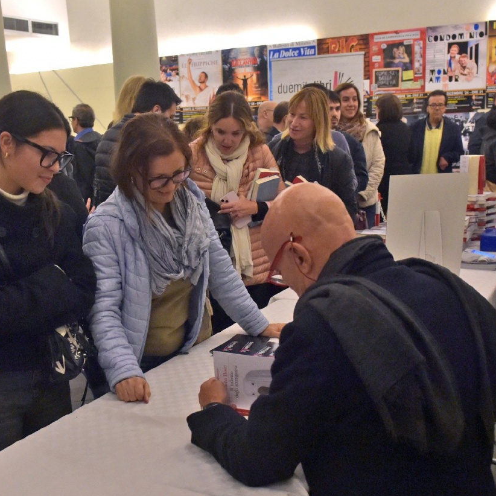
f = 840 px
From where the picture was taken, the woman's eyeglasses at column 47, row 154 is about 2.030 m away.
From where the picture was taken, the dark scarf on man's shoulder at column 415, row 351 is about 1.466 m away.
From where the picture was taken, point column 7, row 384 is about 2.117 m away.
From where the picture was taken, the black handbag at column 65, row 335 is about 2.135 m away.
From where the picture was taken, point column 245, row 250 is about 3.360 m away.
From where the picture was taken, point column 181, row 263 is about 2.294 m away.
